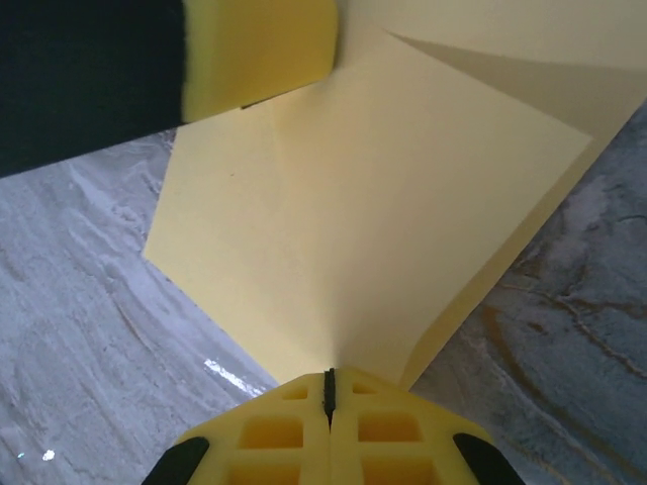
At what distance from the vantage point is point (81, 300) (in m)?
0.17

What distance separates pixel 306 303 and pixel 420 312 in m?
0.03

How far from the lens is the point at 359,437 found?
0.226 ft

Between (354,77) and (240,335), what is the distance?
0.263 ft

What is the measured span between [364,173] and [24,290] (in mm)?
192

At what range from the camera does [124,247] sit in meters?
0.14

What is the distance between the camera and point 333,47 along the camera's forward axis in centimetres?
8.4

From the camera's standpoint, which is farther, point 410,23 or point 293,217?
point 293,217

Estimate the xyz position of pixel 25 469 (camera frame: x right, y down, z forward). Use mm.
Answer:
(-184, 139, 241)

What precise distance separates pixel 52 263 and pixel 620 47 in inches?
8.06

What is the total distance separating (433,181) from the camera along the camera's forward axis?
8.2cm

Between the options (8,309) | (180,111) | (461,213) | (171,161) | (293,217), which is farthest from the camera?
(8,309)

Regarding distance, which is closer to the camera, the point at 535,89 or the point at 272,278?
the point at 535,89

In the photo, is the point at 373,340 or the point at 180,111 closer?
the point at 180,111

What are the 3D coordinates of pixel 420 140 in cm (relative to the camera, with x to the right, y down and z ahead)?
(2.0, -2.1, 8.2)

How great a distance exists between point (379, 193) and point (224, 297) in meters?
0.06

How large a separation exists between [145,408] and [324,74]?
14.6 cm

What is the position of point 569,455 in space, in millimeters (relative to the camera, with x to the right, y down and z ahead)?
(50, 43, 80)

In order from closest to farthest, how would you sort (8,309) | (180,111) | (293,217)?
1. (180,111)
2. (293,217)
3. (8,309)

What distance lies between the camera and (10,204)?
0.18m

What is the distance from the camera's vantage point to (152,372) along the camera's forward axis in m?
0.15

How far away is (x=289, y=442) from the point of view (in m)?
0.07

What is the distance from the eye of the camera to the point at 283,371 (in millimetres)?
114
